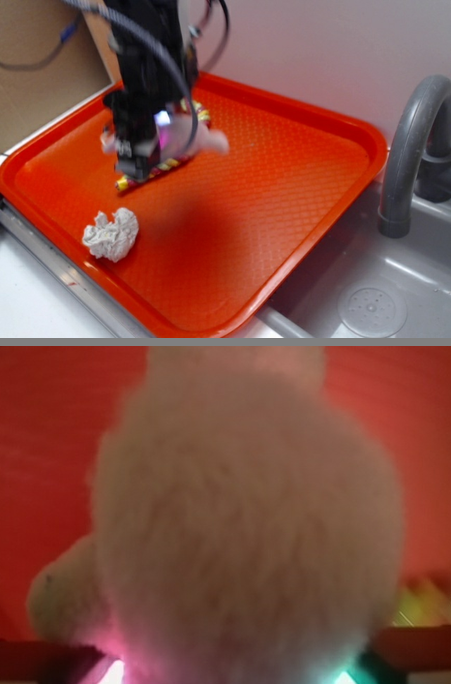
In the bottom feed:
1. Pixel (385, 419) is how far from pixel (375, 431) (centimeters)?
Roughly 0.8 cm
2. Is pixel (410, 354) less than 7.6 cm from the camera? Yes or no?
No
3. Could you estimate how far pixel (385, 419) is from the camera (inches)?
Roughly 6.8 in
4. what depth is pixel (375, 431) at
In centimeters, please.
Roughly 17.2 cm
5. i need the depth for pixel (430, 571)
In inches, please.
Roughly 7.2 in
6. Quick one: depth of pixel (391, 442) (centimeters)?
Roughly 17.4 cm
